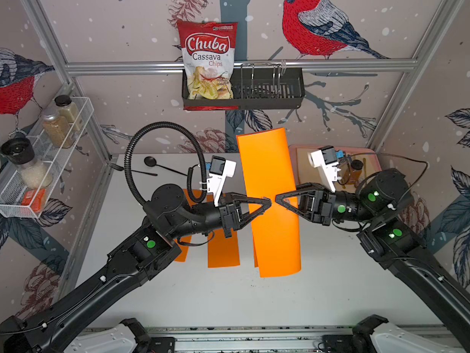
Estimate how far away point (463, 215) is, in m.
0.798
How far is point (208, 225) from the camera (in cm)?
52.4
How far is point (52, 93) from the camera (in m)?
0.925
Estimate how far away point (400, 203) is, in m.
0.456
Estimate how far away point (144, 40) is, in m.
0.911
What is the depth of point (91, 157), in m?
1.164
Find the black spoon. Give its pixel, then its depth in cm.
(149, 161), 118.9 cm
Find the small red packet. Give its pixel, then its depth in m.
(36, 200), 0.667 m
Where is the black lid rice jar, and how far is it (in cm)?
(19, 150), 65.0 cm
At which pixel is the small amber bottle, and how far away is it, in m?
(356, 165), 1.077 m
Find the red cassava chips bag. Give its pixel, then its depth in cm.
(208, 49), 83.0 cm
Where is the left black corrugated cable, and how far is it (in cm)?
(127, 149), 42.0 cm
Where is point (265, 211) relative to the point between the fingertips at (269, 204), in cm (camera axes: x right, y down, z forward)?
-0.9, 1.3, 0.3
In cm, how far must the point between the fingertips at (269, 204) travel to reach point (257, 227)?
5.4
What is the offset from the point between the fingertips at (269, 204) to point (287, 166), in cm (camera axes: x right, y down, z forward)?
3.2, -7.6, -1.8
